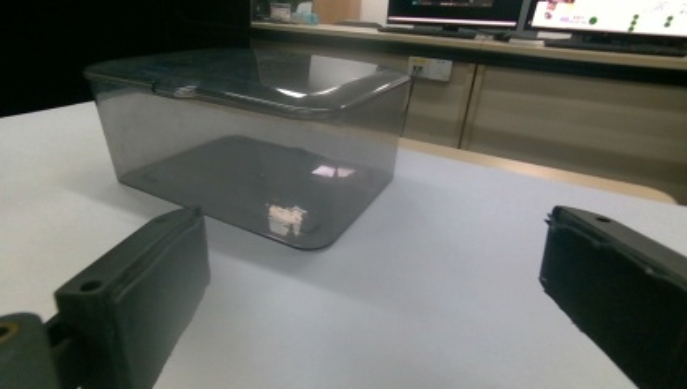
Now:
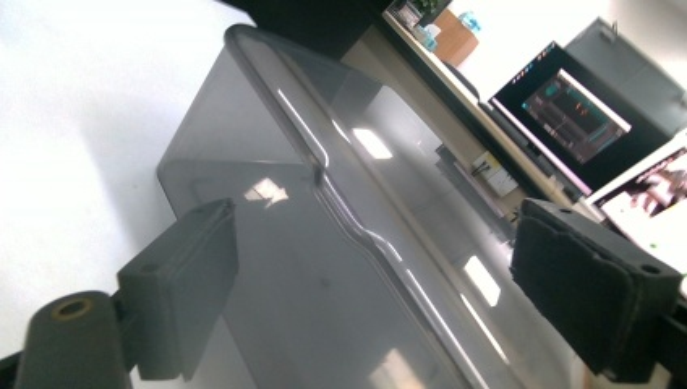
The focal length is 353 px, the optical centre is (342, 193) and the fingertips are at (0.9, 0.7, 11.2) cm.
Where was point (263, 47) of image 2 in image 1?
[111, 64]
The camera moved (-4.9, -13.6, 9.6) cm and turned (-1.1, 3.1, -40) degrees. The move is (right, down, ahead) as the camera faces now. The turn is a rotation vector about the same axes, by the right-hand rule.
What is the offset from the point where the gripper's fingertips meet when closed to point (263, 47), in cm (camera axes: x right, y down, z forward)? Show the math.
Same point in image 1: (111, 64)
Lens distortion: small
With the camera's turn undone = (111, 64) rotated by (1.1, -3.1, 40) degrees = (229, -77)
Shift in y = -77 - 47 = -124 px
Pixels from centre = -77 - 193 = -270 px
Depth = (focal length * move down - pixels from centre * move ahead) / shift = (353 * (-13.6) - (-270) * 9.6) / (-124) = (-4800.8 - (-2592)) / (-124) = -2208.8 / (-124) = 17.8 cm
Right of the camera = (x - centre x) * depth / focal length = (263 - 342) * 17.8 / 353 = -4.0 cm
Down from the camera = (y - centre y) * depth / focal length = (47 - 193) * 17.8 / 353 = -7.4 cm
From the fingertips = (right, down, depth) - fingertips = (-4.0, -7.4, 17.8) - (0.9, 0.7, 11.2) = (-4.9, -8.1, 6.6) cm
Is that point where the fingertips would close? no
